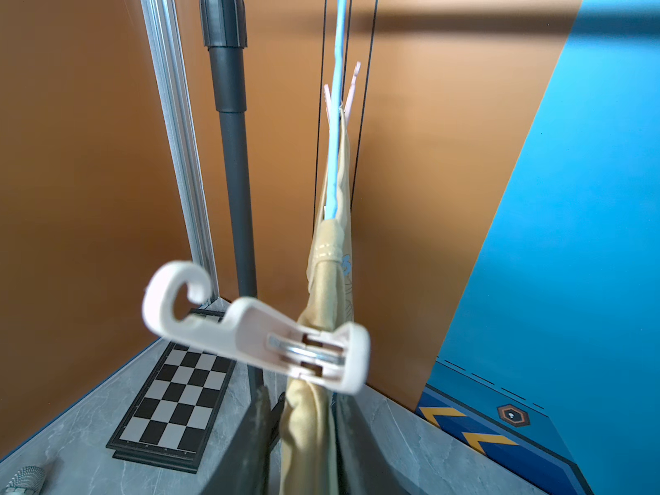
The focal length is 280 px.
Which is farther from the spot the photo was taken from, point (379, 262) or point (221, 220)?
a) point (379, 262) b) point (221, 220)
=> b
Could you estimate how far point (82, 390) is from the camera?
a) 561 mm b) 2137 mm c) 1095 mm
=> a
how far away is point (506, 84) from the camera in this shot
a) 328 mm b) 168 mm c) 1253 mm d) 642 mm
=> a
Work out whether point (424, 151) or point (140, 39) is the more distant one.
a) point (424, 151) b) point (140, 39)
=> b
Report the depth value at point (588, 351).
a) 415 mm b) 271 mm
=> a
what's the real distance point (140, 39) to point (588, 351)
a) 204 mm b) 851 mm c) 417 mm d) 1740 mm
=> b
